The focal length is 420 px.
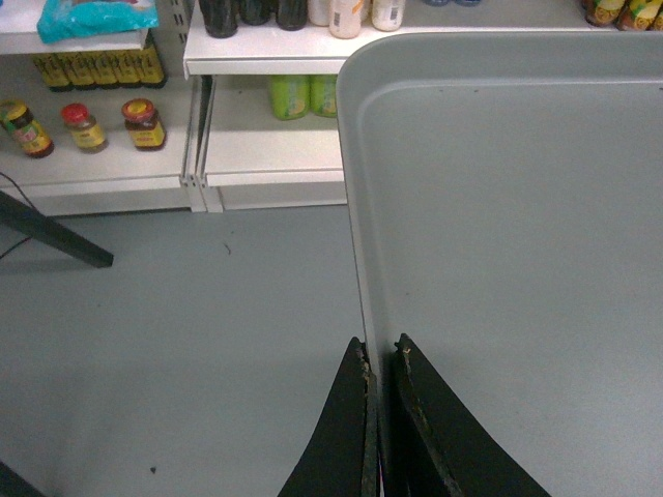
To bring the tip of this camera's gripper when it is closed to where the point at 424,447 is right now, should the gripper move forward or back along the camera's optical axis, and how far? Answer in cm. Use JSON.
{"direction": "back", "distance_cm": 2.7}

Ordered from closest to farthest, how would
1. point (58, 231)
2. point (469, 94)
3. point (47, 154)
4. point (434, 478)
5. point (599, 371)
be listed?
point (434, 478) → point (599, 371) → point (469, 94) → point (58, 231) → point (47, 154)

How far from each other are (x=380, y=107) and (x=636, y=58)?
10.3 centimetres

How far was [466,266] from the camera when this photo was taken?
4.78 inches

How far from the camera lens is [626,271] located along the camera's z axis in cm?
11.9

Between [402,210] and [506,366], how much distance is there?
5.5cm

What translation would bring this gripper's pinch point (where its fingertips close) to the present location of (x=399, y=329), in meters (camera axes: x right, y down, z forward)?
(0.008, -0.003, 0.010)

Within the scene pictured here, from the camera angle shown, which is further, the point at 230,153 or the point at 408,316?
the point at 230,153

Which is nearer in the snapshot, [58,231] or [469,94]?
[469,94]

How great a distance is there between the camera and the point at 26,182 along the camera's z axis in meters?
0.973

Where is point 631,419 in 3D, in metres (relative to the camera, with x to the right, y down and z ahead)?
(0.069, 0.039, 0.097)

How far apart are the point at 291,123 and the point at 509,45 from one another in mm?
1010

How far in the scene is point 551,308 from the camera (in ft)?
0.371

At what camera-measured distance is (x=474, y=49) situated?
153 millimetres

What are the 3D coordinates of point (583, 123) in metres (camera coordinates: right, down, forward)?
(0.091, -0.049, 0.153)

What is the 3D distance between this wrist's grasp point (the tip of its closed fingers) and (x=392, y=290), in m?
0.022

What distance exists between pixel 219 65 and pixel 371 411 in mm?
894

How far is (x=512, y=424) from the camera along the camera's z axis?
0.097m

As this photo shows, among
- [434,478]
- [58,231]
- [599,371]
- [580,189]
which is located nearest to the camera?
[434,478]

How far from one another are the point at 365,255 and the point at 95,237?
1177mm

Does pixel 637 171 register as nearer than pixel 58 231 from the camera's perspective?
Yes

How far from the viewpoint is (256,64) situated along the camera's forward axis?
0.837m

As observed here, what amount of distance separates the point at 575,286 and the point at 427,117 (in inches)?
3.11

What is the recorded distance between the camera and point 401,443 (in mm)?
85

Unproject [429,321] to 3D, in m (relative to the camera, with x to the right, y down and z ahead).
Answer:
(0.025, 0.018, 0.112)

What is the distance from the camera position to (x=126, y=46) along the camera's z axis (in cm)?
76.7

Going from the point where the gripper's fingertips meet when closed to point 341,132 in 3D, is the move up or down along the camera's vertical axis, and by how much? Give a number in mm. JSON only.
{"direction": "up", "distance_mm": 63}
